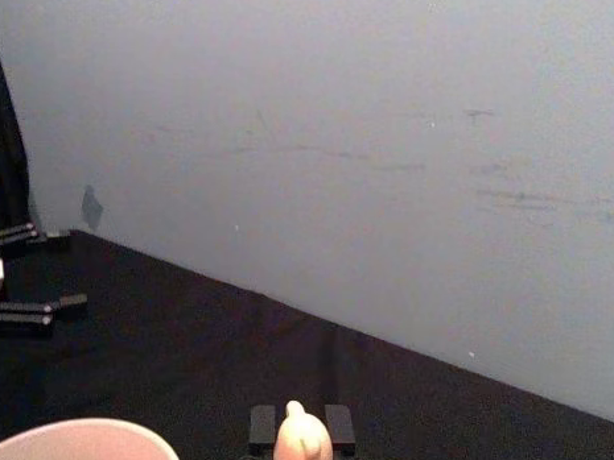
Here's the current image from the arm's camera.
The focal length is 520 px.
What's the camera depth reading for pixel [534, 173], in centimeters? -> 39.2
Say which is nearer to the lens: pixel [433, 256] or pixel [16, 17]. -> pixel [433, 256]
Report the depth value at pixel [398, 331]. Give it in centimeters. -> 50.8
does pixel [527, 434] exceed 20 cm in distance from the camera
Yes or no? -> yes
